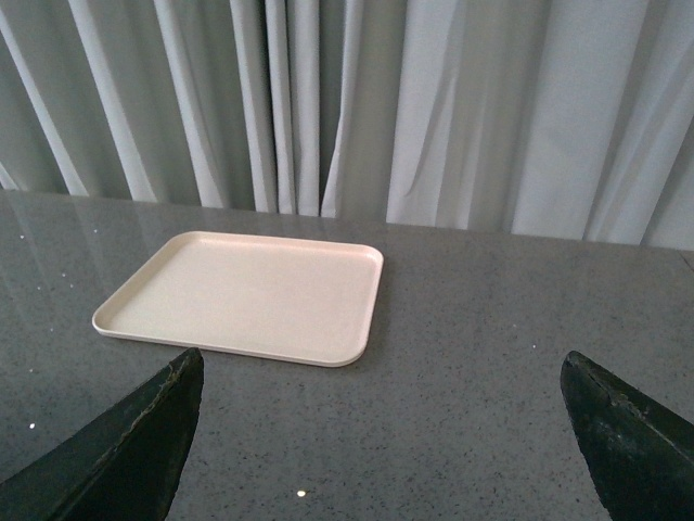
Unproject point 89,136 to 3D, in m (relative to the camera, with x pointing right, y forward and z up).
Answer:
(-0.455, 0.755, 0.228)

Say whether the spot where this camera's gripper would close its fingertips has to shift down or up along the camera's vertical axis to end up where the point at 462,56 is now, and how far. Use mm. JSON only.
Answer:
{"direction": "up", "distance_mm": 272}

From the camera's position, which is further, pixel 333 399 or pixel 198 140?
pixel 198 140

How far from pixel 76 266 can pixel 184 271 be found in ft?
0.520

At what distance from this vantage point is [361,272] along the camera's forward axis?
0.568 m

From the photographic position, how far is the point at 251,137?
0.651m

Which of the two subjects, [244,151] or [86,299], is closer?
[86,299]

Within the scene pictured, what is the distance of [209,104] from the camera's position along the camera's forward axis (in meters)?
0.656

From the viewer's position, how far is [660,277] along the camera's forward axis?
557 mm

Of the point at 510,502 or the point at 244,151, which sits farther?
the point at 244,151

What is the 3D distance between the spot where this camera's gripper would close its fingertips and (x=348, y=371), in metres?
0.330

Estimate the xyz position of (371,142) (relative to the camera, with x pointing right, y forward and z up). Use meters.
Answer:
(0.036, 0.641, 0.182)

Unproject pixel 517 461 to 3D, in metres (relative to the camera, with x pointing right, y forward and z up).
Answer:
(0.134, 0.337, -0.154)

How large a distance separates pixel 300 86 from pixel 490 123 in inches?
10.31

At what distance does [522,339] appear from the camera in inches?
18.03

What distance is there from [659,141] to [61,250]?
0.816m

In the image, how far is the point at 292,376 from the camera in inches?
16.36

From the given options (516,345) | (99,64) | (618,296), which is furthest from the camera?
(99,64)

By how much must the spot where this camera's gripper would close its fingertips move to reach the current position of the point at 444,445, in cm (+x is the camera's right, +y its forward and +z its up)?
(7.1, 25.0, -12.4)

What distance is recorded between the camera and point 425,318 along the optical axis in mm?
487

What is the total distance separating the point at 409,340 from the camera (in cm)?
45.7

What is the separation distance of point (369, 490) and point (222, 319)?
25.3cm

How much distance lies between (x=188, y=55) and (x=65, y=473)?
0.657 metres

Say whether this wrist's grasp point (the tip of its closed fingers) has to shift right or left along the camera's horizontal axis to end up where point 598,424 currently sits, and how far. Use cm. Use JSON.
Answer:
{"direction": "right", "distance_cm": 4.2}

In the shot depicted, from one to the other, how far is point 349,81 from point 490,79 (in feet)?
0.589

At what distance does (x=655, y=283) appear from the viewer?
1.788 ft

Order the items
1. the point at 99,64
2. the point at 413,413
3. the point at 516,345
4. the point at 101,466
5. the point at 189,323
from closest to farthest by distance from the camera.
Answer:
the point at 101,466
the point at 413,413
the point at 516,345
the point at 189,323
the point at 99,64
